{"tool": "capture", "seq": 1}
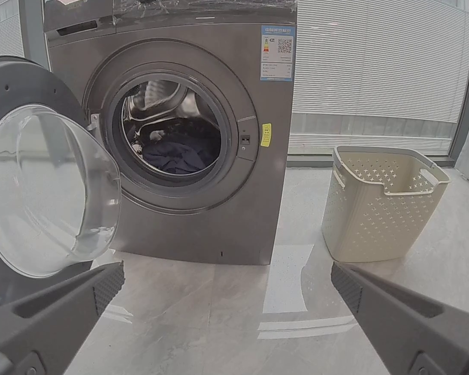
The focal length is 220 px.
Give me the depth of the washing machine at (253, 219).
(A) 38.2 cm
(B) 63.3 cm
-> B
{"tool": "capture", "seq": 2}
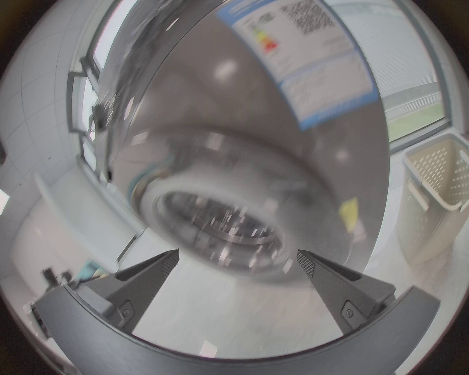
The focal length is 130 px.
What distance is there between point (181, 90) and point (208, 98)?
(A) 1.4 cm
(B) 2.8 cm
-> B
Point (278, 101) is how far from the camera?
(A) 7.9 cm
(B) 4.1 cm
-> A
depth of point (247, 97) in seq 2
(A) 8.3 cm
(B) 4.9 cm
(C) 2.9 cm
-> A
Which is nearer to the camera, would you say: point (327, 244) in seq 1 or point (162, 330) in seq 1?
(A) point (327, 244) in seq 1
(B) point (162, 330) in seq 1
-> B
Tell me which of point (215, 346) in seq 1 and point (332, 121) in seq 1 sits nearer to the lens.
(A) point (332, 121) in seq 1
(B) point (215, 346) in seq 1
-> B
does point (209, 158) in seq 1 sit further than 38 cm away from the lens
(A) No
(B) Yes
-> B
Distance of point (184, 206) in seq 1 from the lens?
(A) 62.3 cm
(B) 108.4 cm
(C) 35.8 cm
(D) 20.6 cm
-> A
